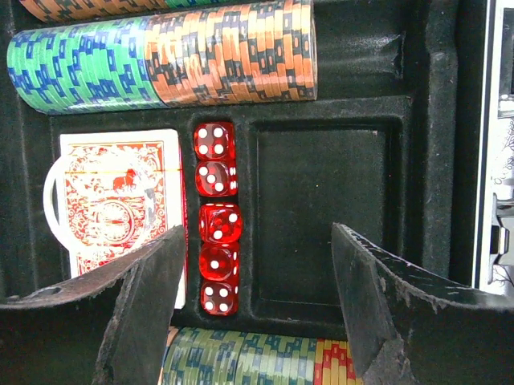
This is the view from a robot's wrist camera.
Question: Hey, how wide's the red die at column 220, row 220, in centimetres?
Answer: 2.1 cm

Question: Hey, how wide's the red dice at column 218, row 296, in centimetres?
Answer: 1.9 cm

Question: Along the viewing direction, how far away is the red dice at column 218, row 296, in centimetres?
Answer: 15.5 cm

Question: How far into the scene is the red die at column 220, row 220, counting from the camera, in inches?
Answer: 6.0 in

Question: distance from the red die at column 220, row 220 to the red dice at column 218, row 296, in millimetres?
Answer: 38 mm

